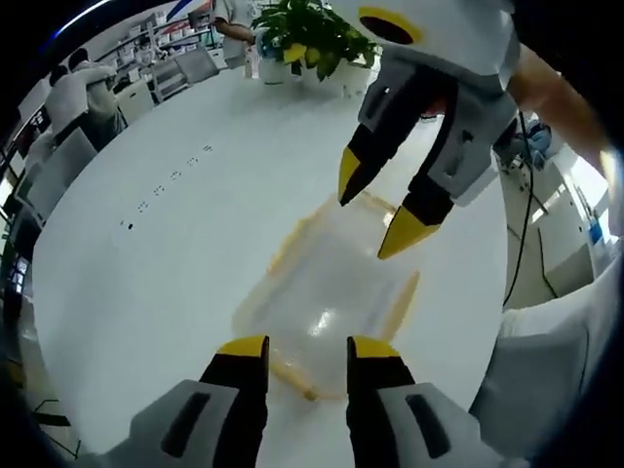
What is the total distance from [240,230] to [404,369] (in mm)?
236

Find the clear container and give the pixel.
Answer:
(327, 302)

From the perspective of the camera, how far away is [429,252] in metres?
0.25

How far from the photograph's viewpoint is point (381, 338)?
0.20 m

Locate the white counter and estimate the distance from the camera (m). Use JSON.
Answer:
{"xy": [146, 253], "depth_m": 0.233}

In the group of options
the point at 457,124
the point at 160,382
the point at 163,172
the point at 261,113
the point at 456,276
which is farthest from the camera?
the point at 261,113

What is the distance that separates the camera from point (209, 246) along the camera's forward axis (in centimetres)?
24.2

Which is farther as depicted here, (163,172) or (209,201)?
(163,172)

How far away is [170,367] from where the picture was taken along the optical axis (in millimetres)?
165

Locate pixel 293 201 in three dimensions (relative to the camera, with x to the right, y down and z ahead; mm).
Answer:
(-21, -54, 278)

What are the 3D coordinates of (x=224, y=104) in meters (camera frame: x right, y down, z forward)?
(-0.240, -0.384, 0.453)

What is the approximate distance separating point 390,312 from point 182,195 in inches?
13.49

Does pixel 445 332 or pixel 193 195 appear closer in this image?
pixel 445 332

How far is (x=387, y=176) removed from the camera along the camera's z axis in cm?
31.0

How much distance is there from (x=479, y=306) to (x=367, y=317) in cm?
17.7

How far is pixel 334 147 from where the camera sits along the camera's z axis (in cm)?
34.1

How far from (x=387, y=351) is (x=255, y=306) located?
157 mm

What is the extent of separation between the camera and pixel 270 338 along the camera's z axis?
193 millimetres

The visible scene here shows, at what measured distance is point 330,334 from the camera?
0.20 m
